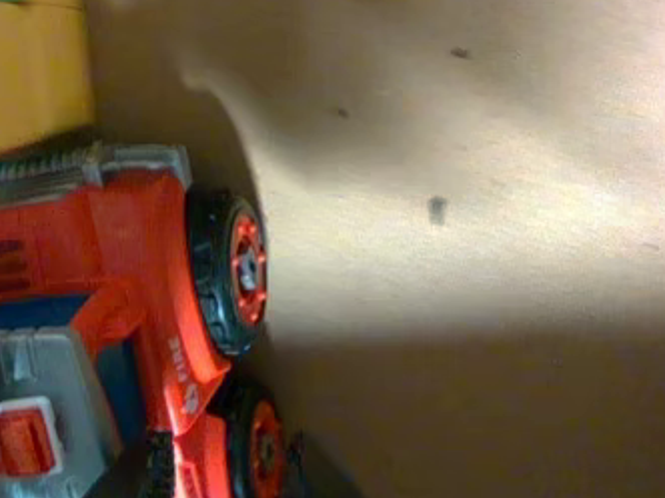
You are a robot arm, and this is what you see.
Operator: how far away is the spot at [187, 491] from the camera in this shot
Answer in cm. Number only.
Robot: 11.0
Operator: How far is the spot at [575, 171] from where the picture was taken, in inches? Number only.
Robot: 5.5
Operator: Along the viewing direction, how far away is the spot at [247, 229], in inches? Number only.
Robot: 5.0
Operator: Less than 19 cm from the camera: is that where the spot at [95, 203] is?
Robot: Yes
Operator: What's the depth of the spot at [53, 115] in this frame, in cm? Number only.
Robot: 11.6
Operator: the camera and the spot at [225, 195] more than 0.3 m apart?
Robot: No
